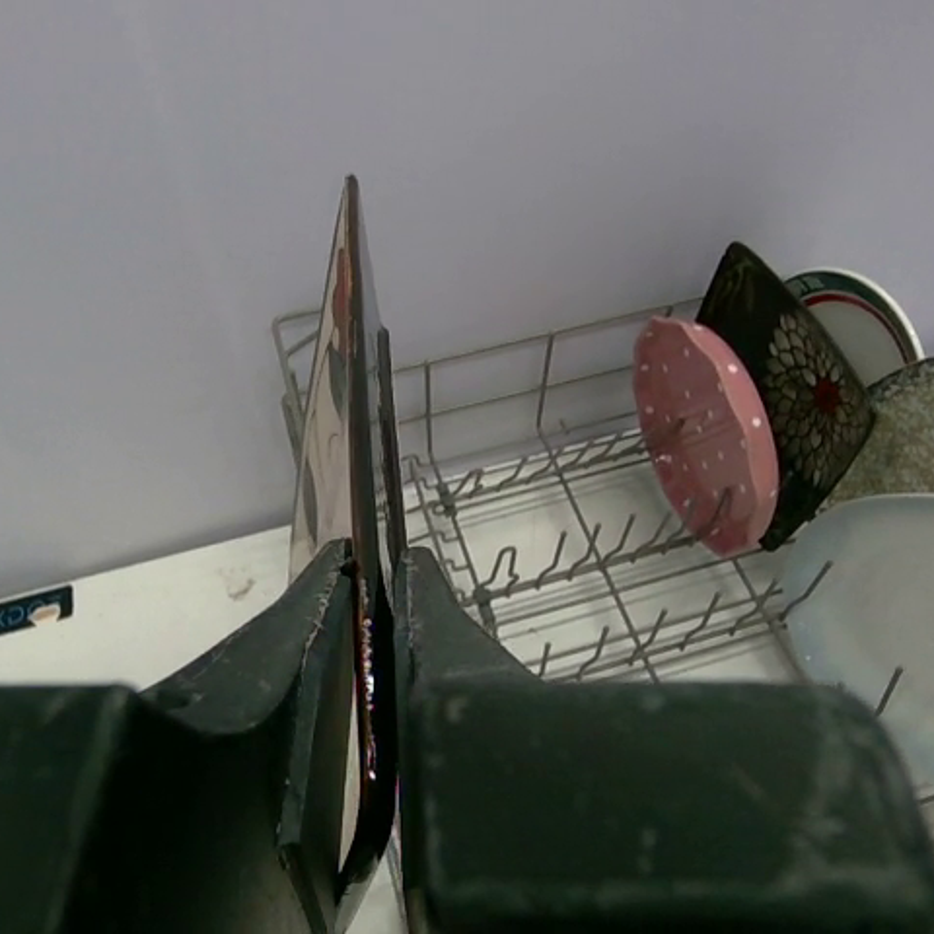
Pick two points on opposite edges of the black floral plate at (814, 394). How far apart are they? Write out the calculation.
Physical size ≈ 18.9 cm
Edges: (756, 255), (822, 499)
Size in the image = √((822 − 756)² + (499 − 255)²) = 253 px
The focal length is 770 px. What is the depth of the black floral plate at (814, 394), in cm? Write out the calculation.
Depth = focal length × physical size / size in the image = 770 × 18.9 / 253 = 57.5 cm
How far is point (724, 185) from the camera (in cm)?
56.5
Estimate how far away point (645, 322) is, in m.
0.660
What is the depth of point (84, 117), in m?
0.405
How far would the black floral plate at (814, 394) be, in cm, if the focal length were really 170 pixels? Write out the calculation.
Depth = focal length × physical size / size in the image = 170 × 18.9 / 253 = 12.7 cm
